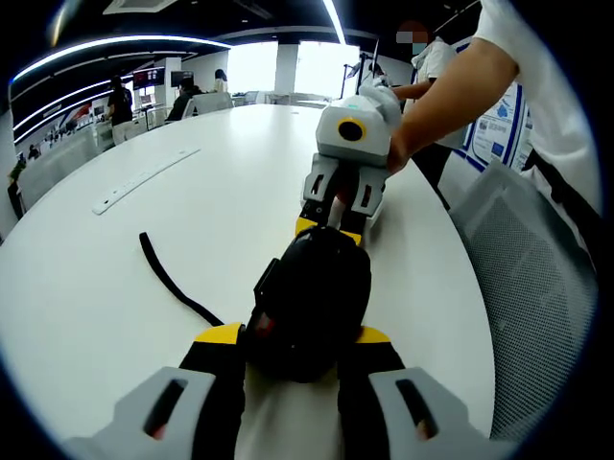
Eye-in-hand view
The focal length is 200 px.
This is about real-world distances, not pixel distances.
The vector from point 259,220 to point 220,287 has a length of 10 cm.
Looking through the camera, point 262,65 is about 417 cm away.
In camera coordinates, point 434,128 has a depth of 22 cm.
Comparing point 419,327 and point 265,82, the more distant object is point 265,82.
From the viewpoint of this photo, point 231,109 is 116 cm away.
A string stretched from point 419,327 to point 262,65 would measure 646 cm.
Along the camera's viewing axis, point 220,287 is 16 cm out.
